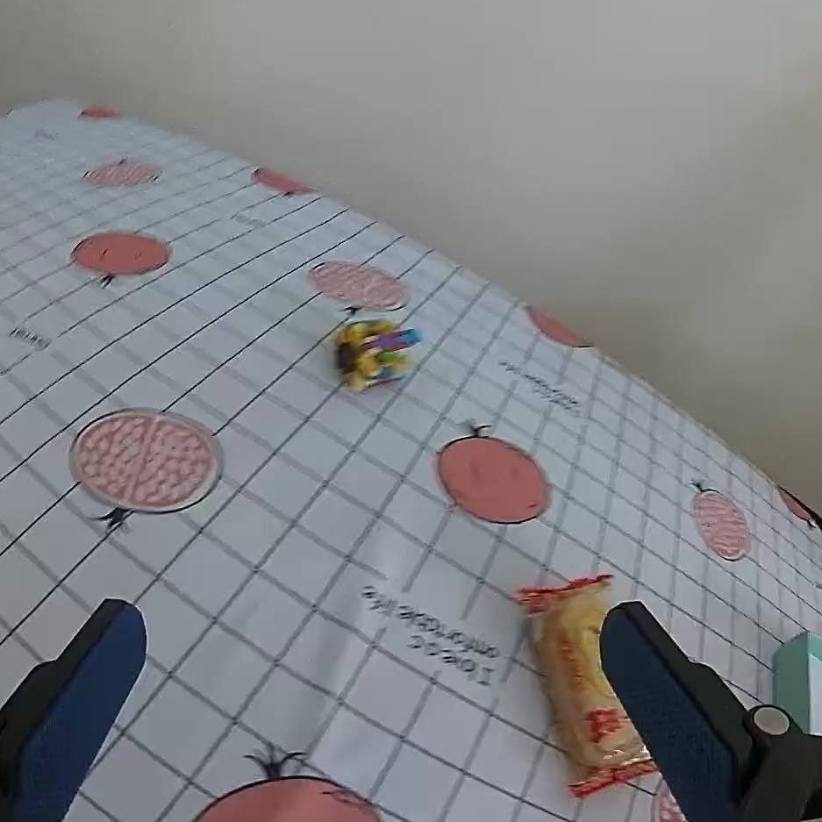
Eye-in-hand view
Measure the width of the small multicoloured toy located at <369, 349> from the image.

4 cm

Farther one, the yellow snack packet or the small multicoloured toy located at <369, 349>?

the small multicoloured toy

